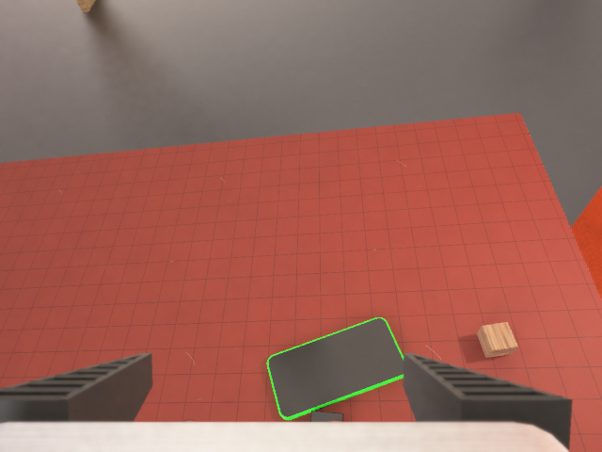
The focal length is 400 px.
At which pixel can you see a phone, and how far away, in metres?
[335,367], 0.419 metres

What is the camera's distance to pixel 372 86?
67.61 inches

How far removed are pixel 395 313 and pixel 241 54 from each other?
1.88 meters

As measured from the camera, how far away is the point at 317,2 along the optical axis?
2.18 metres

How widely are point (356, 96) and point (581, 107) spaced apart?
0.84 metres

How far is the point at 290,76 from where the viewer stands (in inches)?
72.42

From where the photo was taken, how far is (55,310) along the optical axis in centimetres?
51.9

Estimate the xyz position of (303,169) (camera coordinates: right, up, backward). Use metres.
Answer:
(0.004, 0.086, -0.596)

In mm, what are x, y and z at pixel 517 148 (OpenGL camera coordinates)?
(306, 110, -559)

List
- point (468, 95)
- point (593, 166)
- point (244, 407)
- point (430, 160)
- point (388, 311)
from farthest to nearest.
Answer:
1. point (468, 95)
2. point (593, 166)
3. point (430, 160)
4. point (388, 311)
5. point (244, 407)

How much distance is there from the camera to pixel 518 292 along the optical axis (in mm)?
444

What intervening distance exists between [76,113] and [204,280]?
5.955 ft

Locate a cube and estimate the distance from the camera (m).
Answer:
(497,340), 0.394 m

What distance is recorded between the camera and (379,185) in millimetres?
558

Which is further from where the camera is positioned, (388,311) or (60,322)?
(60,322)

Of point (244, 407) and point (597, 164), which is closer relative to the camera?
point (244, 407)

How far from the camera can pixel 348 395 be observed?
40.3cm

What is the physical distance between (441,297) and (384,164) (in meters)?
0.21

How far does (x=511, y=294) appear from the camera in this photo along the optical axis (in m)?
0.44
